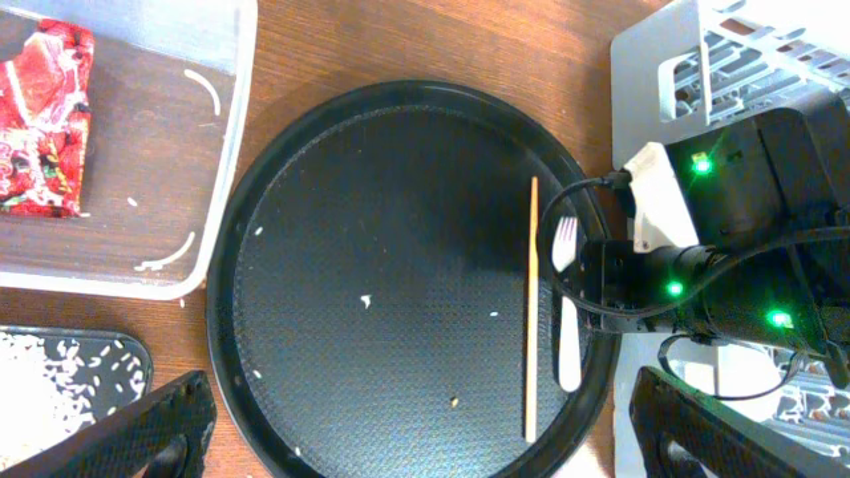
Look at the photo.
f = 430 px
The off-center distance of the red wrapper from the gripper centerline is 24.1 cm to the left.
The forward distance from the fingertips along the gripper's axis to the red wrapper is 20.7 cm.
